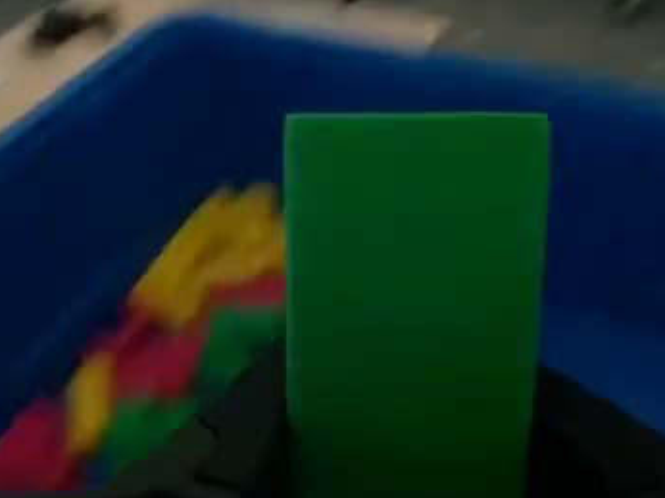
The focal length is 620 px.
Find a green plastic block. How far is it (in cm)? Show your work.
Position in the image: (416, 187)
Edges: (289, 352), (537, 352)
Size in the image = 537 − 289 = 248 px
Actual size ≈ 3.2 cm
Depth = focal length × actual size / size in the image = 620 × 3.2 / 248 = 8.0 cm
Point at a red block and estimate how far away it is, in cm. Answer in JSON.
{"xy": [27, 464], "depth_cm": 42.9}
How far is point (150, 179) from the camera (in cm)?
51.1
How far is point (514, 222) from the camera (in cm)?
7.8
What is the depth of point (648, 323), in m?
0.496
